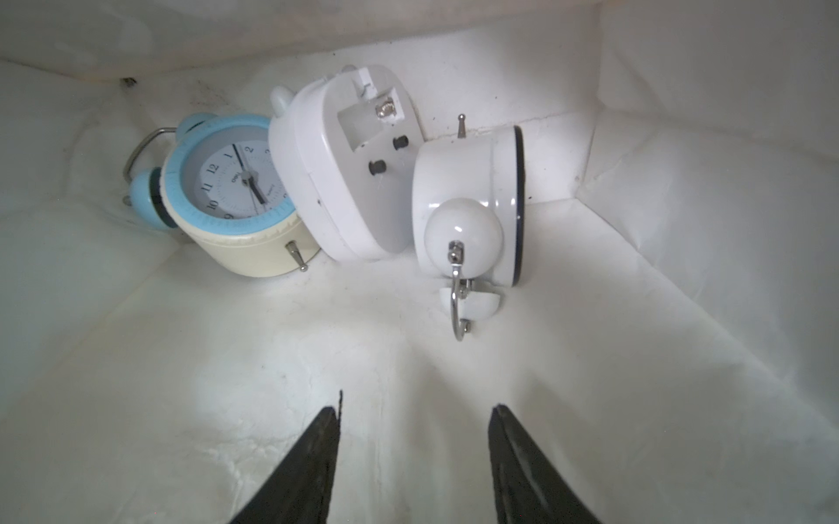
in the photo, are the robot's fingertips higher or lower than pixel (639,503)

higher

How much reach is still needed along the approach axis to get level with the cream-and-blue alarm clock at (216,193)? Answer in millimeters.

101 mm

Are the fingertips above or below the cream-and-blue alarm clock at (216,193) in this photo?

below

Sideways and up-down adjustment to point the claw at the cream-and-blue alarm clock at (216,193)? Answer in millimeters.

113 mm left, 44 mm up

